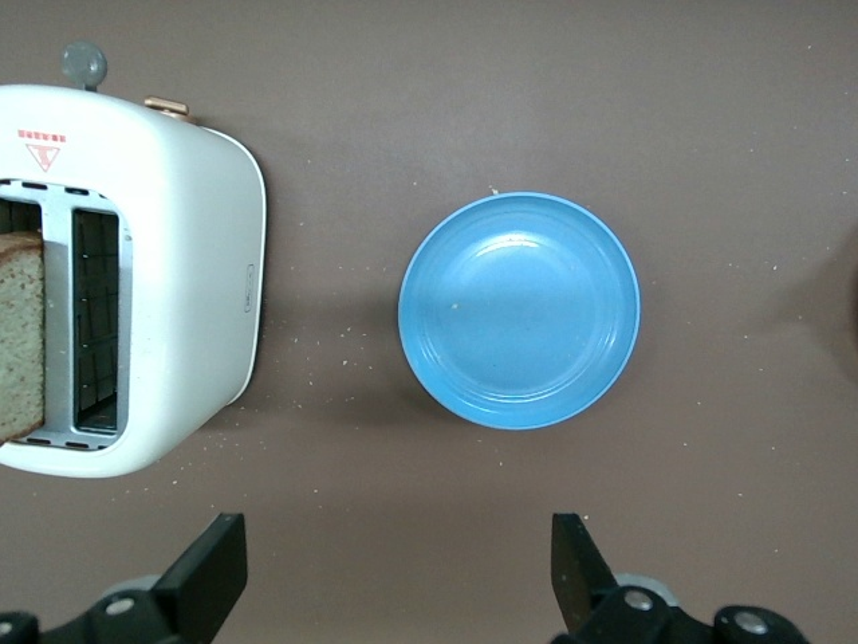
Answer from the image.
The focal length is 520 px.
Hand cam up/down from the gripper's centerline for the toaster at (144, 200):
up
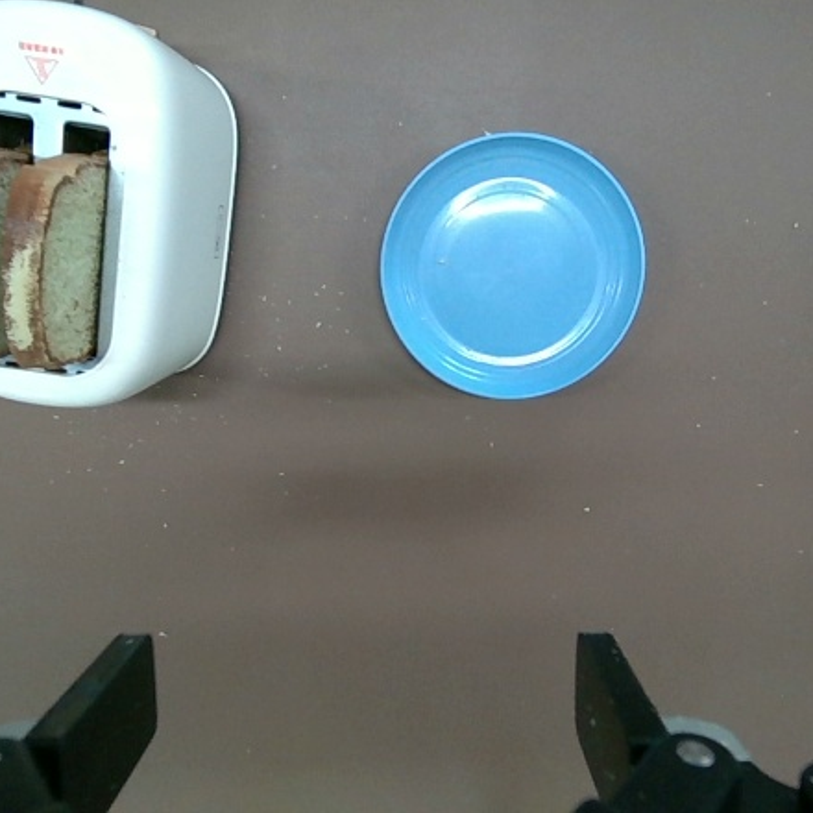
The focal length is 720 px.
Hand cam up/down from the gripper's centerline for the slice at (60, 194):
up
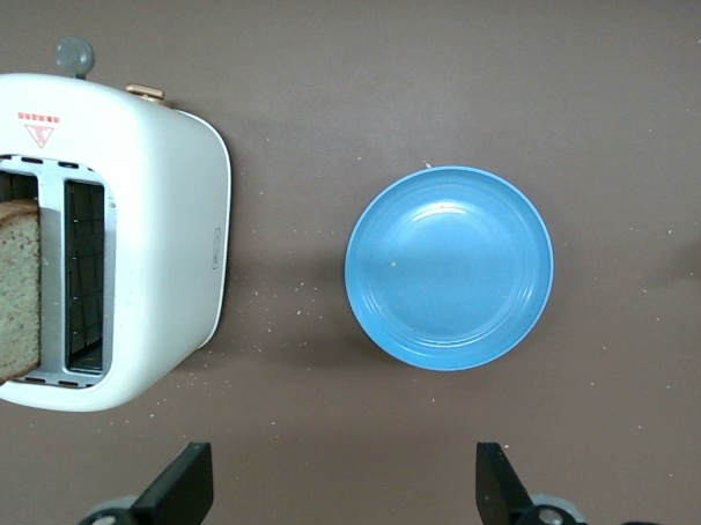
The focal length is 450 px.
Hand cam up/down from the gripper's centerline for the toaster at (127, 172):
up
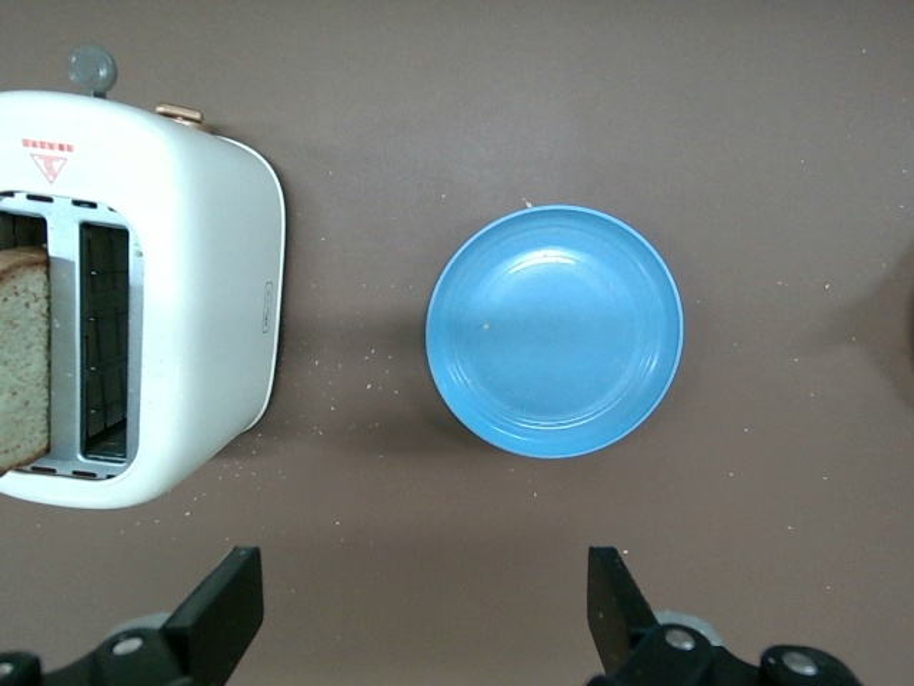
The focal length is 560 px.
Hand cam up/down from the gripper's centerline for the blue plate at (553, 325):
up
